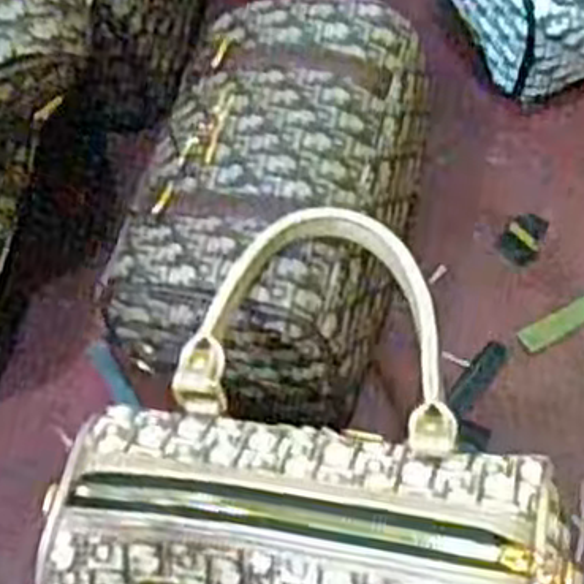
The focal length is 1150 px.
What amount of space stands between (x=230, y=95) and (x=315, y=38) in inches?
2.35

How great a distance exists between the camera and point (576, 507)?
60.8 centimetres

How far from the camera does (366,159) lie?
0.609 metres

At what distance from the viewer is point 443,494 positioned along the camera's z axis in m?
0.463

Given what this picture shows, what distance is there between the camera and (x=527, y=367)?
0.659 metres

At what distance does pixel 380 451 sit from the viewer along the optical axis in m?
0.488

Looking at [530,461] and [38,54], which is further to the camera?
[38,54]

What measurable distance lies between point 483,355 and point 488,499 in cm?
21.4

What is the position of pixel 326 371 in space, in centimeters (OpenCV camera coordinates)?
(1.8, 4.0, 58.3)

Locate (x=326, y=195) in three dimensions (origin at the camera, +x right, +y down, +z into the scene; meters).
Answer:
(0.018, -0.050, 0.593)

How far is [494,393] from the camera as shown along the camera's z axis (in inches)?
25.60

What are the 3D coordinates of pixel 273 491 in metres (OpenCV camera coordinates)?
(-0.007, 0.081, 0.471)

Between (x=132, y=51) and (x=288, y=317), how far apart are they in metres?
0.270

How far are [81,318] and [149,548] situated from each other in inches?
11.62

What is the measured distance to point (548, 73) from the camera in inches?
28.12

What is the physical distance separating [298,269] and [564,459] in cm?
18.7

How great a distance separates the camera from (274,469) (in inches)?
18.93

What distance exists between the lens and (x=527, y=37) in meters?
0.692

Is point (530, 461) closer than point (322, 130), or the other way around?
point (530, 461)

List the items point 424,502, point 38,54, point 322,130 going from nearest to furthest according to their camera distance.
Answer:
point 424,502
point 38,54
point 322,130

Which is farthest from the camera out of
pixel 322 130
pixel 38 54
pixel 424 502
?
pixel 322 130

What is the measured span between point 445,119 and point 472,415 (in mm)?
225
